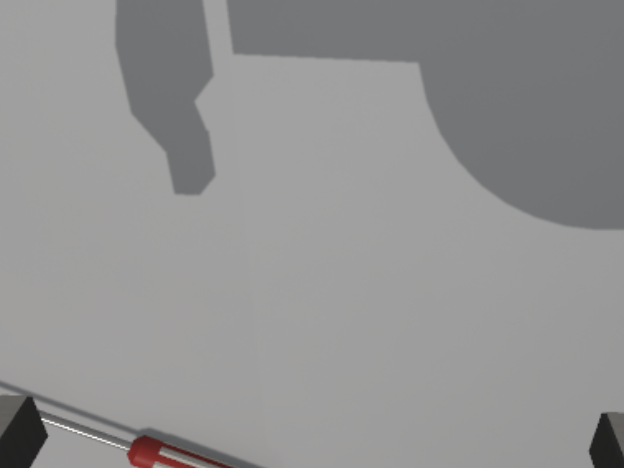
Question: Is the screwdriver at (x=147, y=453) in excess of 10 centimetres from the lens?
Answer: yes

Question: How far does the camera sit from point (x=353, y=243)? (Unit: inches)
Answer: around 7.0 inches

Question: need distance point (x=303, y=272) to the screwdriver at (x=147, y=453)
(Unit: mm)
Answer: around 99 millimetres

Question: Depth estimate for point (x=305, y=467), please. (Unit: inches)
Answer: around 9.3 inches

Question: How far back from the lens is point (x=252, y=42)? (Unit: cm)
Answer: around 15.1 centimetres

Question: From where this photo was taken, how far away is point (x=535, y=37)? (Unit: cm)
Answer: around 14.1 centimetres

